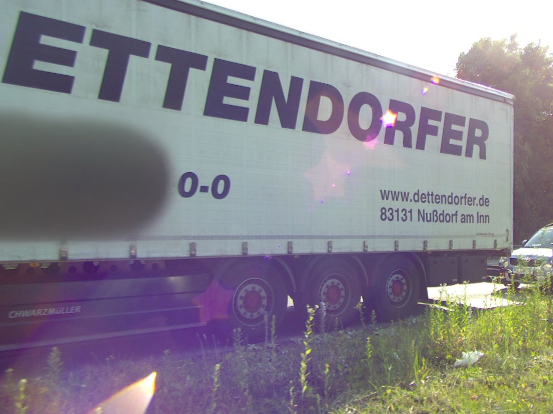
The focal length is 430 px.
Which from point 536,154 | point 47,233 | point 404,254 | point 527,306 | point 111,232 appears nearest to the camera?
point 47,233

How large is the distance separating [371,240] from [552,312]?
2550 mm

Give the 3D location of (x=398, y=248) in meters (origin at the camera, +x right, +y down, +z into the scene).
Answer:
(1.99, 0.65, 6.96)

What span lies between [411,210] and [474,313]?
214 centimetres

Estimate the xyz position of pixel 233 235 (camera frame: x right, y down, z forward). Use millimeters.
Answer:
(-512, 334, 5296)

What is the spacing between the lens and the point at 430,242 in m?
7.13

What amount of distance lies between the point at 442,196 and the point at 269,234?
11.5 ft

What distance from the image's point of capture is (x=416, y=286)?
7.07 m

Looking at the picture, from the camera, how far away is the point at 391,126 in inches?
266

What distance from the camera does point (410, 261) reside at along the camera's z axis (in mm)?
6992

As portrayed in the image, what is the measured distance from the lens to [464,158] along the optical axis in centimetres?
766

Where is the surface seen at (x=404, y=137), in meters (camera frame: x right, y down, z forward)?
(2.04, -1.05, 6.87)

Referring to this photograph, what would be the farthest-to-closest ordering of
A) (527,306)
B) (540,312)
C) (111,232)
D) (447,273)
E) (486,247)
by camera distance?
(486,247), (447,273), (540,312), (527,306), (111,232)

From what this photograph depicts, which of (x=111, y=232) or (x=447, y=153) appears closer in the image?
(x=111, y=232)

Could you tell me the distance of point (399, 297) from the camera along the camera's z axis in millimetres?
6877

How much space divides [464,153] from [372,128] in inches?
88.9

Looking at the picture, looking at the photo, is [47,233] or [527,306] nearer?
[47,233]

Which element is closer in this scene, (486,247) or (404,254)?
(404,254)

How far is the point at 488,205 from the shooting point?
8.00m

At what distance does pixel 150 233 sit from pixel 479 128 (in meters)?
6.29

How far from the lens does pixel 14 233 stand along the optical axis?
4.11m

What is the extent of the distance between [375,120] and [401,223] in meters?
1.60

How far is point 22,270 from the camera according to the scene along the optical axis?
18.6 ft
